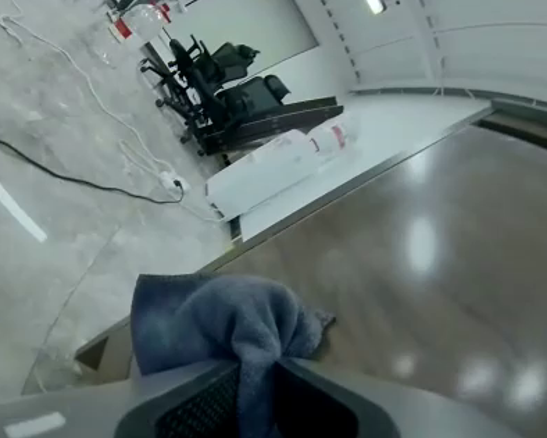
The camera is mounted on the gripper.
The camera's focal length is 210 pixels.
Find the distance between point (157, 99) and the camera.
153.3 cm

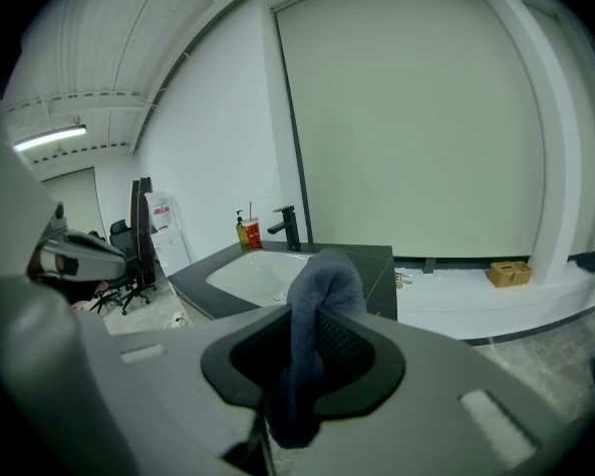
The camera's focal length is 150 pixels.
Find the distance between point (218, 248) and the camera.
123.7 cm

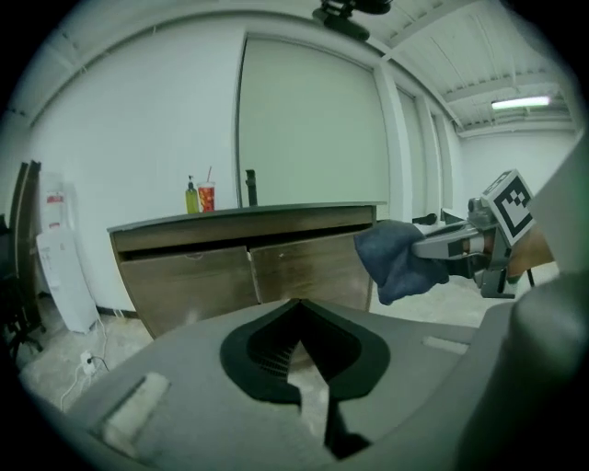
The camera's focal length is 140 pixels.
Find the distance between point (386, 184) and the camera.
127.8 cm

